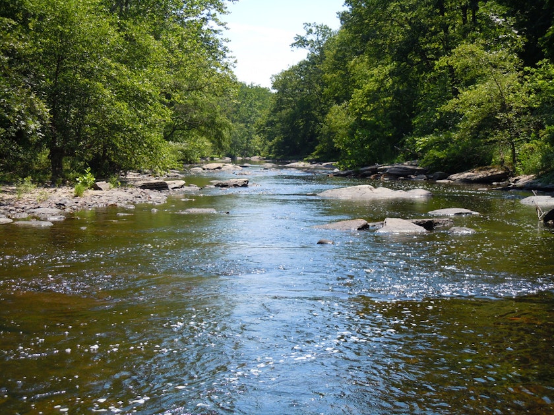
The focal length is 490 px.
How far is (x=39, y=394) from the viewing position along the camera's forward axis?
12.9ft

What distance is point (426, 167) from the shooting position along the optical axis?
105 ft

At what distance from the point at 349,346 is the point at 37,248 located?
6.95 metres

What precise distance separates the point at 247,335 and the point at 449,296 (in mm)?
3063

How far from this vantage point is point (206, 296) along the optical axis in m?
6.72

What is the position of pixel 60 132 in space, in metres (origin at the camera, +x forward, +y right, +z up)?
(20.06, -8.89, 3.10)

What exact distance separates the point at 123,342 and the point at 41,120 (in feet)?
50.3

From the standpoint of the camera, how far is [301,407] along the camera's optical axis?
3871 mm

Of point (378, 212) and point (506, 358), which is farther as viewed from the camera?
point (378, 212)

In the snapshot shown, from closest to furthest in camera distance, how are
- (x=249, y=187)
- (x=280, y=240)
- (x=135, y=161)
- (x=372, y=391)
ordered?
1. (x=372, y=391)
2. (x=280, y=240)
3. (x=135, y=161)
4. (x=249, y=187)

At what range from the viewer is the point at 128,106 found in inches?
858

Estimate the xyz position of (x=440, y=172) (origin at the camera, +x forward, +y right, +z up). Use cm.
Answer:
(3047, 1018, 220)

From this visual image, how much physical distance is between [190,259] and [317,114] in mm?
61275

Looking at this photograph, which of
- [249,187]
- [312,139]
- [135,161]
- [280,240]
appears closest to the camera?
[280,240]

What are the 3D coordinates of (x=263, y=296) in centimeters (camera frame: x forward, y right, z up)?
(676, -19, -124)

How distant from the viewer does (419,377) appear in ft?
14.2

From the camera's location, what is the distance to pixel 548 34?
1441 cm

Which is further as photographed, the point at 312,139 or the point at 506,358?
the point at 312,139

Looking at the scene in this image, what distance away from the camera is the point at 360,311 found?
6.16 meters

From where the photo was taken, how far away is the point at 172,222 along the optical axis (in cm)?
1370

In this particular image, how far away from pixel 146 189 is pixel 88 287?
1672cm

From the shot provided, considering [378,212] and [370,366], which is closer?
[370,366]

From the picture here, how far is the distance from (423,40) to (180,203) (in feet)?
80.0
